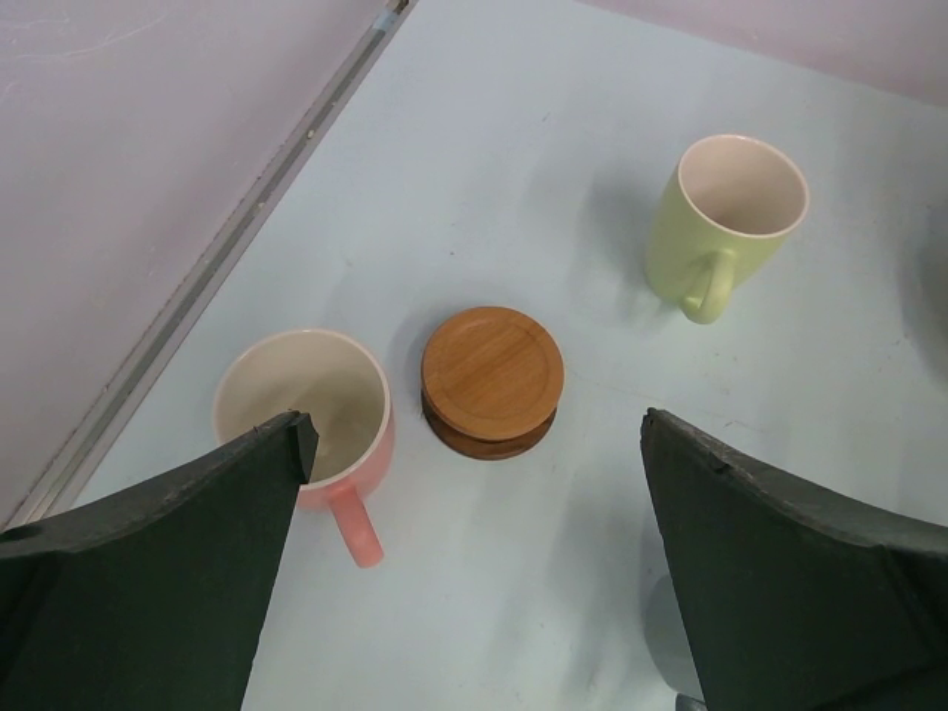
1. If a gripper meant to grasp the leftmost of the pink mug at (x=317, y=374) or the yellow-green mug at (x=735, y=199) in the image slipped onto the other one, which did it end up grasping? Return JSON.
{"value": "the yellow-green mug"}
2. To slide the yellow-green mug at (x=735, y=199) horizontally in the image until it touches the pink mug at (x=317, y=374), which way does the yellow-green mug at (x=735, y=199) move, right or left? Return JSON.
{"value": "left"}
